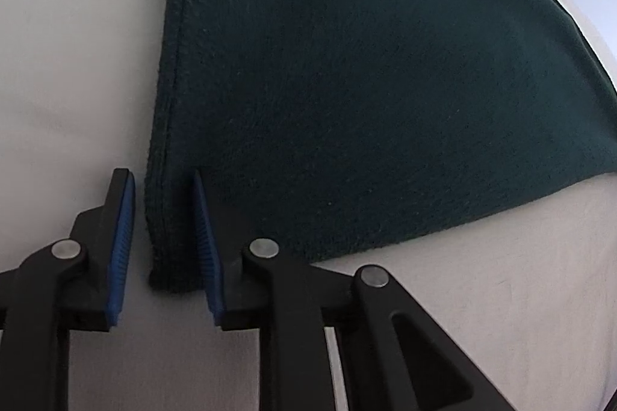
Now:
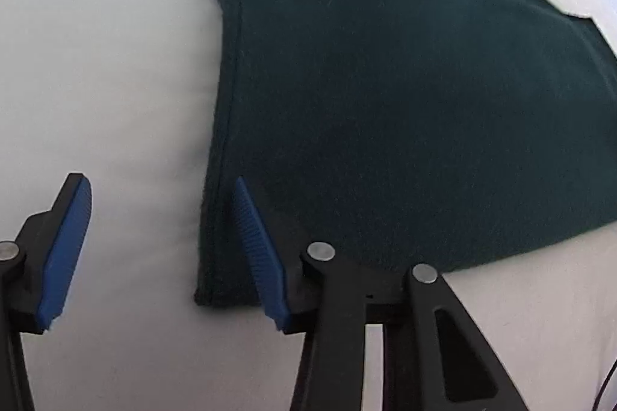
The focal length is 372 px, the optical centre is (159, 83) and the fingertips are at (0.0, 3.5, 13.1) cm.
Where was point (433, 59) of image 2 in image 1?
[400, 8]
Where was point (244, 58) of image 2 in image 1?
[192, 6]
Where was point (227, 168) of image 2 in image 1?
[175, 135]
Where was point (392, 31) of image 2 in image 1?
out of view
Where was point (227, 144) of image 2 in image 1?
[173, 107]
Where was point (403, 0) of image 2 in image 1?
out of view
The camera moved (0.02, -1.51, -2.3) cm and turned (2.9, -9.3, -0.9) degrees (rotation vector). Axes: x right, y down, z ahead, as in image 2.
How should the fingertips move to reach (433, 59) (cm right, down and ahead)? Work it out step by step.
Same point in image 1: (400, 8)
Lens distortion: too large to triangulate
Estimated depth ≈ 17.2 cm
Right of the camera ≈ 15.9 cm
Down from the camera ≈ -1.4 cm
Offset = (right, down, depth) - fingertips = (15.9, -1.4, 17.2) - (0.0, 3.5, 13.1) = (15.9, -4.9, 4.1) cm
Would the fingertips close on that exact spot? no
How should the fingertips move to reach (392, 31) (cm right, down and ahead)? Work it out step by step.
Same point in image 1: out of view, so can't triangulate
Estimated depth ≈ 18.3 cm
Right of the camera ≈ 13.5 cm
Down from the camera ≈ -3.0 cm
Offset = (right, down, depth) - fingertips = (13.5, -3.0, 18.3) - (0.0, 3.5, 13.1) = (13.5, -6.5, 5.2) cm
Would the fingertips close on that exact spot? no
